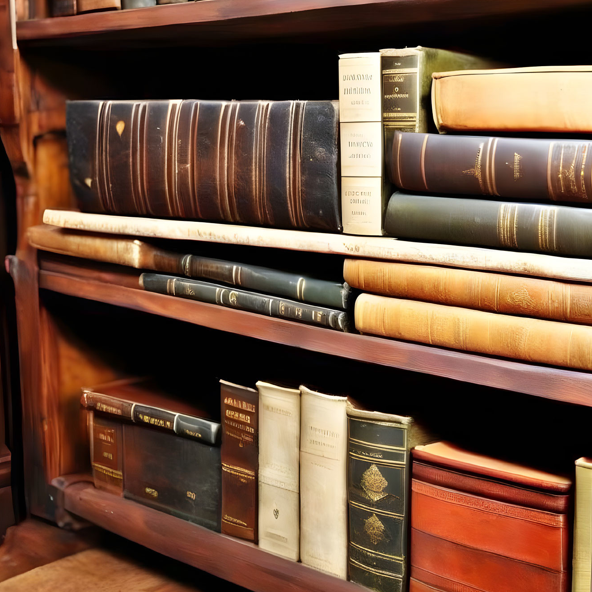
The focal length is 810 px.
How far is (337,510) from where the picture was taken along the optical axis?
3.73ft

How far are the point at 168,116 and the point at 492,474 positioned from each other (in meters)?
0.71

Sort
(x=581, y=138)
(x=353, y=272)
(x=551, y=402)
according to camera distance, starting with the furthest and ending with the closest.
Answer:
(x=551, y=402) > (x=353, y=272) > (x=581, y=138)

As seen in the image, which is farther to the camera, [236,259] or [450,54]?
[236,259]

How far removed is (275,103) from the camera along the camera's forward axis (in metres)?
1.13

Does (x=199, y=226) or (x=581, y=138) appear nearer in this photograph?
(x=581, y=138)

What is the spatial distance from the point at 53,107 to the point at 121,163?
0.27m

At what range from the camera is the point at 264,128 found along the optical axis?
113 centimetres

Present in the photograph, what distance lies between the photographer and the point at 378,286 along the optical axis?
3.40 ft

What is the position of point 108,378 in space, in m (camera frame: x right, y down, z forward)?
(-0.38, 0.17, 1.63)

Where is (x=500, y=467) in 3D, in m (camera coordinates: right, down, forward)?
(0.25, 0.21, 0.97)

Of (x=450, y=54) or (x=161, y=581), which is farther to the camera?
(x=161, y=581)

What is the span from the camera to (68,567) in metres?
1.46

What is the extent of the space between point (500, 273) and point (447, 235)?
0.08 m

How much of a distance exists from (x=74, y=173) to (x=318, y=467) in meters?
0.65

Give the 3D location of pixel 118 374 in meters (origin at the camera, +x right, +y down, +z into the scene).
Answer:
(-0.36, 0.16, 1.64)

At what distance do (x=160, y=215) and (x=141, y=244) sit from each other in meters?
0.06

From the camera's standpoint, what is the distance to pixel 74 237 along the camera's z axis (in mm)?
1392

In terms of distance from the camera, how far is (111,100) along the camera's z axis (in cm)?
141

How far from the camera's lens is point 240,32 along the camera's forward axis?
118 centimetres

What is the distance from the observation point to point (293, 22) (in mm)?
1079

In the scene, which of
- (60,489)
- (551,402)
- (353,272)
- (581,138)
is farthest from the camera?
(60,489)

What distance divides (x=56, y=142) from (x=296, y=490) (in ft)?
2.58
